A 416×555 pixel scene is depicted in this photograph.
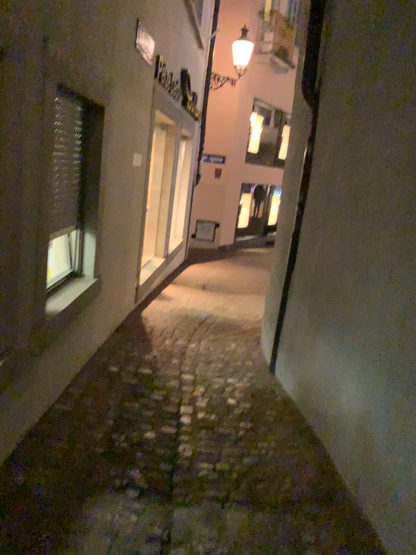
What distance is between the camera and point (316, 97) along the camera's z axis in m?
3.10

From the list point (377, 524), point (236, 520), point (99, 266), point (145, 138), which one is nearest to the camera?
point (377, 524)

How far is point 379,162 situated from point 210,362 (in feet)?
7.65

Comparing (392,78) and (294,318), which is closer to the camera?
(392,78)

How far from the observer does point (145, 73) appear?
13.8 feet

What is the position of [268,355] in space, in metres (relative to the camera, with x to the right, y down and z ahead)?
(0.52, 0.71, 3.88)

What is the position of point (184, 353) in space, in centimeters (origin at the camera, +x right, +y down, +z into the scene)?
(-20, 73, 408)

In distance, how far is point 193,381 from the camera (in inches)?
136

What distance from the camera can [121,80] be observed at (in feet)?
10.9

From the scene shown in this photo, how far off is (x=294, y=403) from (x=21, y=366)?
185cm

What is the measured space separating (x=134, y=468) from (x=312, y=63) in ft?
9.26

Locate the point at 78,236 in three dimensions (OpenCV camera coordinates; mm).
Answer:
(-878, -238, 3119)

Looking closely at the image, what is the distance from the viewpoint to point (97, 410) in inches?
109

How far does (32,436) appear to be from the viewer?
2365mm

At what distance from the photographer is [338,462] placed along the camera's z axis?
2326 millimetres

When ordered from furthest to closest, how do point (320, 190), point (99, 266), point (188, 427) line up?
point (99, 266)
point (320, 190)
point (188, 427)

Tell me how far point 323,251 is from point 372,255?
2.25 ft

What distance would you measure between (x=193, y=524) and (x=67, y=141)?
2.07 m

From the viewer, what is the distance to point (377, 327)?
205 centimetres

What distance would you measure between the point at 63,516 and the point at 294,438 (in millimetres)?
1395

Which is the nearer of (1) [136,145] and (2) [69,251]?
(2) [69,251]

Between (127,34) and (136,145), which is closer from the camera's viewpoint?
(127,34)

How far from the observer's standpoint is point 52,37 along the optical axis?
6.48ft
